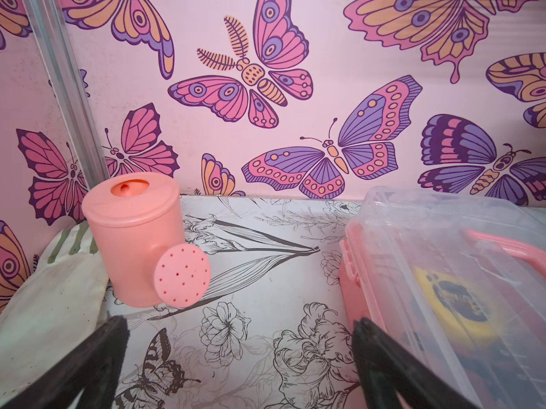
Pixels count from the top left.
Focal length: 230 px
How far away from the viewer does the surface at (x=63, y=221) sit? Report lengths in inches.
13.7
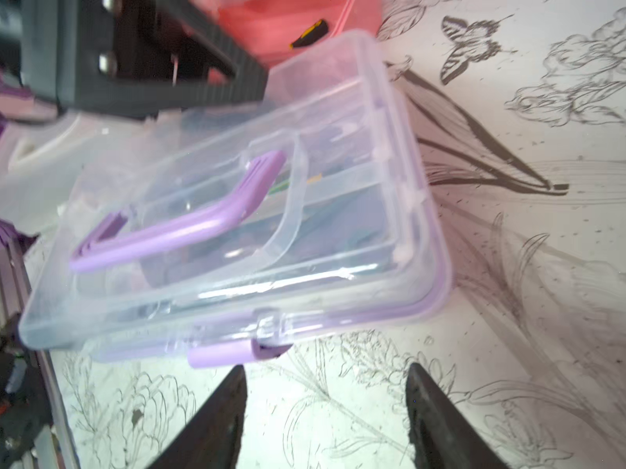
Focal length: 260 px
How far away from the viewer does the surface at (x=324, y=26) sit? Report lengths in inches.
14.6
